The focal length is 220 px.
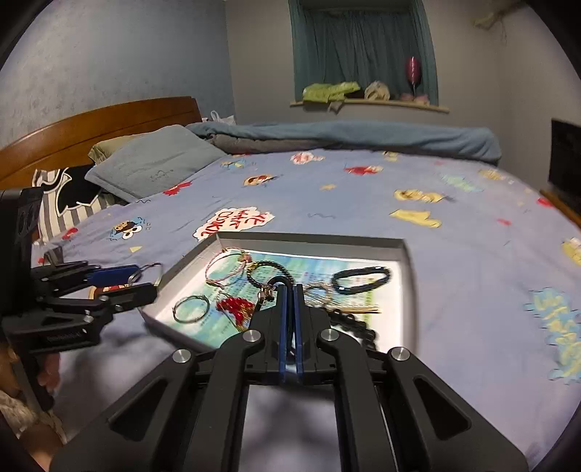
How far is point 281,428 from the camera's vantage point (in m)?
0.122

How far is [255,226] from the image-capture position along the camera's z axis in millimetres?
429

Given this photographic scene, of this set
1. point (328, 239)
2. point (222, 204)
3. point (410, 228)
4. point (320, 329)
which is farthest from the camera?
point (222, 204)

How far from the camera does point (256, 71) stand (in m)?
1.888

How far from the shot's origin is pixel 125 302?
0.128 meters

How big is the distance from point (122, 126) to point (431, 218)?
1553 millimetres

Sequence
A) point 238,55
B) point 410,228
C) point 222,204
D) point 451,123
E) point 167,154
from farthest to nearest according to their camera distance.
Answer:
point 238,55 > point 451,123 > point 167,154 > point 222,204 > point 410,228

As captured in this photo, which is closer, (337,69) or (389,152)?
(389,152)

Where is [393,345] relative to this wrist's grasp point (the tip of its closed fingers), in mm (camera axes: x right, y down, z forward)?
(95, 60, 41)

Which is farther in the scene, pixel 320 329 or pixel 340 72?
pixel 340 72

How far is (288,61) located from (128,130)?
66.06 inches

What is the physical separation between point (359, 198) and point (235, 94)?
233.4 centimetres

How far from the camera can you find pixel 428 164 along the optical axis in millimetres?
733

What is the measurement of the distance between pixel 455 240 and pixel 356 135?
89.5 cm

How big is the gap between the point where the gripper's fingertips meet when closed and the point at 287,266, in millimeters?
176

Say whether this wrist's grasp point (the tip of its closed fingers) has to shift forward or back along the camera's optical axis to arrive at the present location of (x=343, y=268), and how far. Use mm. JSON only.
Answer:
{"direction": "forward", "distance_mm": 154}

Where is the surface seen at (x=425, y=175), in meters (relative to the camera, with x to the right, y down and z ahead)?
(0.449, -0.205, 0.610)

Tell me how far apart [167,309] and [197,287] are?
0.055 meters

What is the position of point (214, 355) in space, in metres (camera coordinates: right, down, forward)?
(-0.027, 0.044, 0.072)

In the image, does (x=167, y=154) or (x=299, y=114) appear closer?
(x=167, y=154)

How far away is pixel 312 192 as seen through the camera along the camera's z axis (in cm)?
56.1

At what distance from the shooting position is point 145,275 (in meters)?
0.323

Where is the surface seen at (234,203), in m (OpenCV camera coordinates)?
(-0.135, -0.088, 0.553)

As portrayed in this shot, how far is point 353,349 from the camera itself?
0.070 m

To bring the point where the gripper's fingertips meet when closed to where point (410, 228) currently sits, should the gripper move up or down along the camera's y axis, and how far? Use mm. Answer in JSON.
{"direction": "up", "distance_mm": 53}

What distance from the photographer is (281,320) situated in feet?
0.303

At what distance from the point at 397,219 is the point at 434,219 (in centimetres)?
8.0
